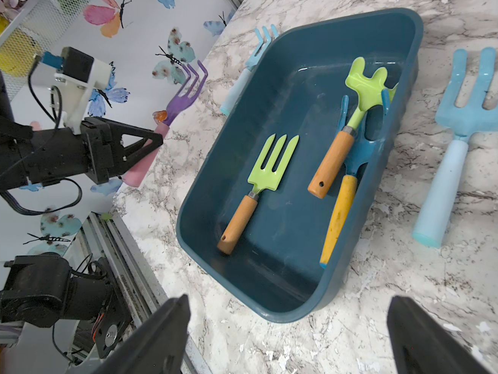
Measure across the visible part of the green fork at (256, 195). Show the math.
True size ≈ 18.5 cm
Opposite edges: (229, 254), (285, 134)
Apparent size = sqrt((285 - 229)^2 + (254 - 134)^2) = 132 px
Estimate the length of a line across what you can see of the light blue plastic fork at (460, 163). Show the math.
True size ≈ 20.4 cm
Opposite edges: (436, 247), (494, 48)
Apparent size = sqrt((494 - 436)^2 + (247 - 48)^2) = 207 px
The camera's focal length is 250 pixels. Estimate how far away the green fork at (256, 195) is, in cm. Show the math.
Depth = focal length * true size / apparent size = 250 * 18.5 / 132 = 35.0 cm
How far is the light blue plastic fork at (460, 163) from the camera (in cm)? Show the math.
Depth = focal length * true size / apparent size = 250 * 20.4 / 207 = 24.6 cm
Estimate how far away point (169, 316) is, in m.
0.08
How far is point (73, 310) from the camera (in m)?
0.41
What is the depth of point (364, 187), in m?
0.23
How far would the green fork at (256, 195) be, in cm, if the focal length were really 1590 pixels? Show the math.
Depth = focal length * true size / apparent size = 1590 * 18.5 / 132 = 222.8 cm
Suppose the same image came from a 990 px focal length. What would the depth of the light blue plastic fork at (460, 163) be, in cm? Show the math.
Depth = focal length * true size / apparent size = 990 * 20.4 / 207 = 97.6 cm
